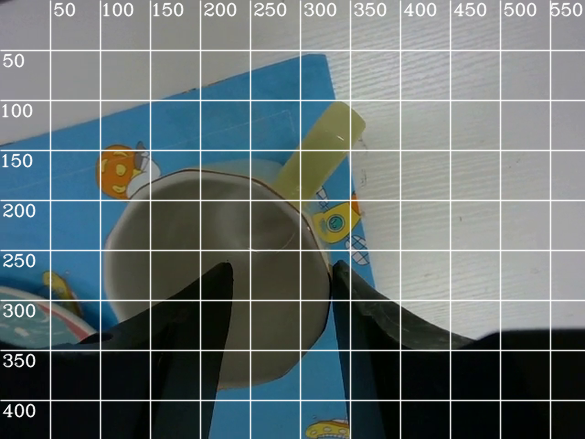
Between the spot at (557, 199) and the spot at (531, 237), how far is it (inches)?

About 1.1 inches.

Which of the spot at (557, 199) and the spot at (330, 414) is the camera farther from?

I think the spot at (330, 414).

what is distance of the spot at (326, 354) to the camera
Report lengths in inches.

Estimated at 10.1 inches.

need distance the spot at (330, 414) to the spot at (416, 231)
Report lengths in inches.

That's roughly 6.0 inches.

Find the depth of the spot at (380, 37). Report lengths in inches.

Roughly 8.1 inches from the viewpoint.

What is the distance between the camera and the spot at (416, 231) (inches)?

Roughly 9.1 inches from the viewpoint.

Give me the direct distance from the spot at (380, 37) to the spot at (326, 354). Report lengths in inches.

About 8.2 inches, straight-line.

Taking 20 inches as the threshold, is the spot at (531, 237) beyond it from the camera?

nope

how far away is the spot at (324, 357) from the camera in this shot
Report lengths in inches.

Maybe 10.1 inches.

